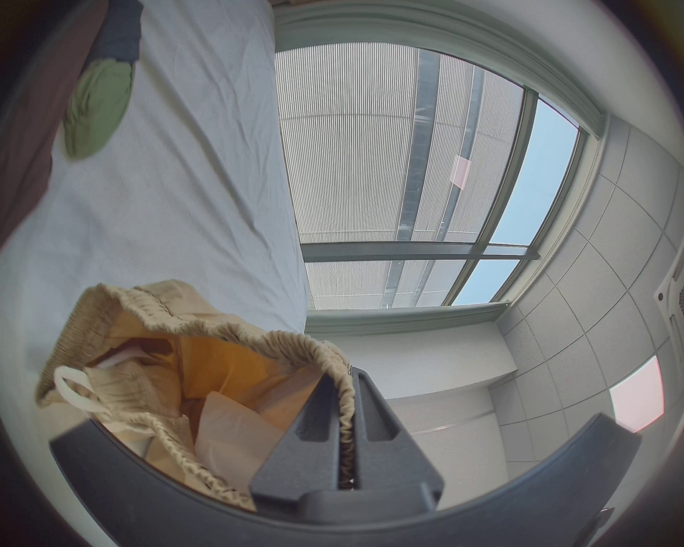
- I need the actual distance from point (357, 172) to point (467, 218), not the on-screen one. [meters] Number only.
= 1.02
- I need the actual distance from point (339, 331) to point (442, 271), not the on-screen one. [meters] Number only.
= 1.28
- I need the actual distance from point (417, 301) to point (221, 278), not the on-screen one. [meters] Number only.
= 2.00
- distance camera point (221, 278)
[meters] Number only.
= 0.41
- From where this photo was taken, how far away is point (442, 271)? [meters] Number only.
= 1.71
